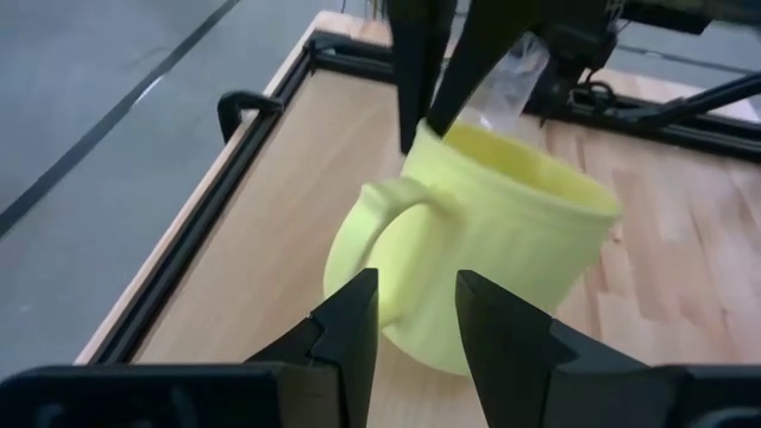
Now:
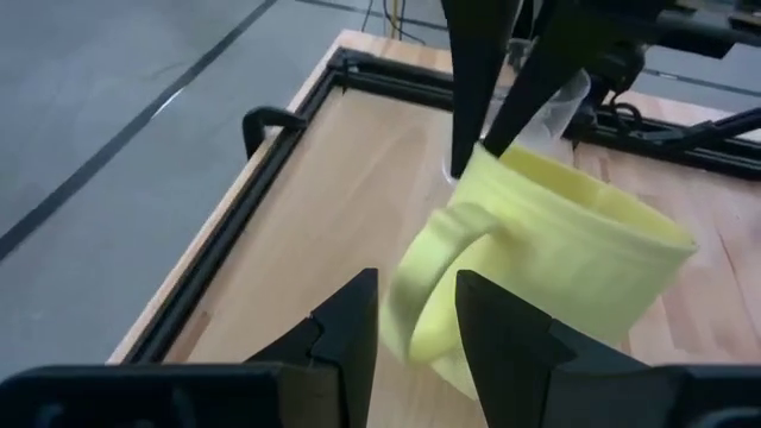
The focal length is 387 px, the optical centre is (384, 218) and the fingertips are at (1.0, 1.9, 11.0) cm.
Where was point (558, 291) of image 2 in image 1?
[490, 261]
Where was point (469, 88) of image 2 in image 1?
[410, 67]
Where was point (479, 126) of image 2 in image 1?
[425, 105]
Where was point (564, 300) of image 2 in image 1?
[497, 266]
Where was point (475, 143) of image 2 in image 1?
[418, 122]
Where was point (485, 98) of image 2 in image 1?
[427, 76]
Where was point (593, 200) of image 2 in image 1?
[535, 174]
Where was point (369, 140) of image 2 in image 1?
[338, 122]
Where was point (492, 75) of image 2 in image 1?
[432, 54]
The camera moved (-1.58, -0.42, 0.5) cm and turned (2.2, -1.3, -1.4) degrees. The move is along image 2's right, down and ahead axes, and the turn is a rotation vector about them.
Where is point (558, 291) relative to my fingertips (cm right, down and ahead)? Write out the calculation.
In image 1: (490, 261)
Lens distortion: small
Without the rotation = (490, 261) rotated by (-2.2, 1.3, 1.4) degrees = (499, 279)
Parallax in x = 499 - 558 = -59 px
Pixels from centre = 499 - 384 = 115 px
Depth = (focal length * move right - pixels from centre * move ahead) / parallax = (387 * (-1.58) - 115 * 0.5) / (-59) = (-611.46 - 57.5) / (-59) = -668.96 / (-59) = 11.3 cm
Right of the camera = (x - centre x) * depth / focal length = (558 - 384) * 11.3 / 387 = 5.1 cm
Down from the camera = (y - centre y) * depth / focal length = (291 - 218) * 11.3 / 387 = 2.1 cm
From the fingertips = (right, down, depth) - fingertips = (5.1, 2.1, 11.3) - (1.0, 1.9, 11.0) = (4.1, 0.2, 0.3) cm
If I closed now, would that point be between the fingertips? maybe
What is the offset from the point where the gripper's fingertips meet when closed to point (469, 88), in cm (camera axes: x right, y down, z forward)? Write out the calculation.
In image 1: (410, 67)
Lens distortion: small
Without the rotation = (410, 67) rotated by (-2.2, 1.3, 1.4) degrees = (422, 84)
Parallax in x = 422 - 469 = -47 px
Pixels from centre = 422 - 384 = 38 px
Depth = (focal length * move right - pixels from centre * move ahead) / parallax = (387 * (-1.58) - 38 * 0.5) / (-47) = (-611.46 - 19) / (-47) = -630.46 / (-47) = 13.4 cm
Right of the camera = (x - centre x) * depth / focal length = (469 - 384) * 13.4 / 387 = 2.9 cm
Down from the camera = (y - centre y) * depth / focal length = (88 - 218) * 13.4 / 387 = -4.5 cm
From the fingertips = (right, down, depth) - fingertips = (2.9, -4.5, 13.4) - (1.0, 1.9, 11.0) = (1.9, -6.4, 2.4) cm
If I closed now, would that point be between the fingertips? no
